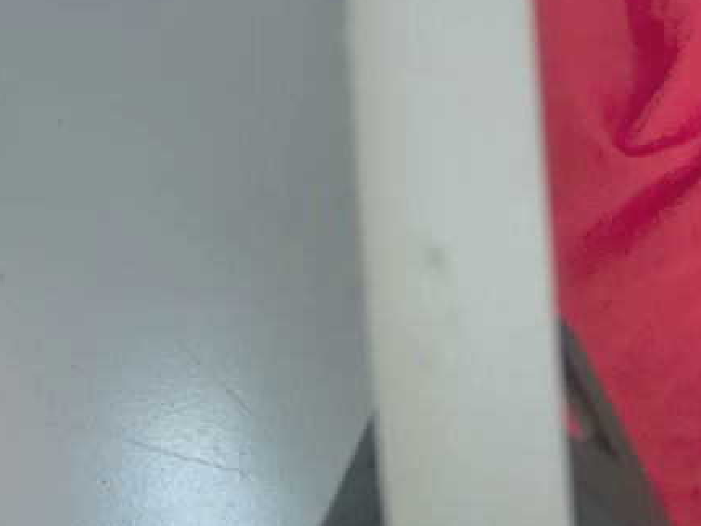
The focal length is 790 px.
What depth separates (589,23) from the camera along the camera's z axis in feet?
0.468

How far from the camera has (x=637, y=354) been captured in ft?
0.447

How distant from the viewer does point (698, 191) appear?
0.130 m

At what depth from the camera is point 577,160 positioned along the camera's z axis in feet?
0.453

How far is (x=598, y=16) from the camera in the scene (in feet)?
0.466

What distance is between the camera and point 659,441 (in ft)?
0.458
